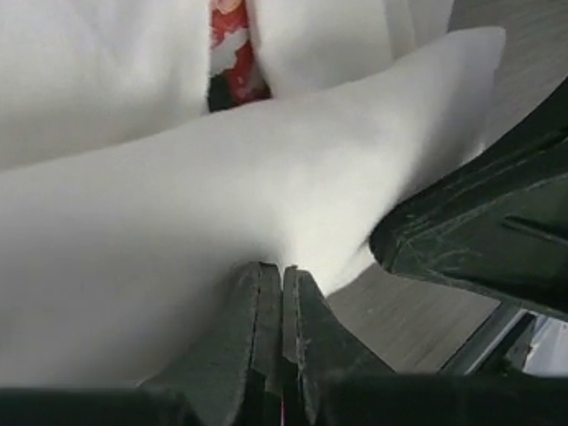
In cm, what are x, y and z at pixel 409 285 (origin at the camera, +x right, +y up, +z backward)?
(6.9, -4.0, -35.4)

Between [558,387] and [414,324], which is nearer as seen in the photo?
[558,387]

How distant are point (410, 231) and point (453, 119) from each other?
0.169 feet

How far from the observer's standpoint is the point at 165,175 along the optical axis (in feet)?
0.476

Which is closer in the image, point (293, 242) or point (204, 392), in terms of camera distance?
point (204, 392)

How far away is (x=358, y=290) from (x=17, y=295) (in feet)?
0.641

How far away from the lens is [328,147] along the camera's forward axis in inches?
6.68

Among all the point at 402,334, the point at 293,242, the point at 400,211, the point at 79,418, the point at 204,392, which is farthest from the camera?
the point at 402,334

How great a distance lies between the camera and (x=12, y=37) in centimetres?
12.4

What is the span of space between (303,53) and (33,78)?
90 millimetres

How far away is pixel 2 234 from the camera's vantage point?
5.03 inches

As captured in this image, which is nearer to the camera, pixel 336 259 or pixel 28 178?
pixel 28 178

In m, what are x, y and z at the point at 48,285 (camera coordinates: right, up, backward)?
(-0.049, -0.015, -0.135)

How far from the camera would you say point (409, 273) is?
0.189 metres

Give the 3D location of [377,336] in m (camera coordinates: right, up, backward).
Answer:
(0.050, -0.065, -0.343)

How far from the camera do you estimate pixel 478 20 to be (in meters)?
0.316

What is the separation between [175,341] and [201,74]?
0.215ft

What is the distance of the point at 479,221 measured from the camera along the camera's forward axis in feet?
0.612

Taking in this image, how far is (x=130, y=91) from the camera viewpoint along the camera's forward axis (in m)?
0.150

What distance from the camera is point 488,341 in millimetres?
519

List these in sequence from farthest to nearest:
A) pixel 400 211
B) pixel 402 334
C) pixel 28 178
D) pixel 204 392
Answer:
pixel 402 334
pixel 400 211
pixel 28 178
pixel 204 392

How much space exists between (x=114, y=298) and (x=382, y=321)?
22.0cm

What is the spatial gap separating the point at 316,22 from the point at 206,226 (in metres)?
0.081
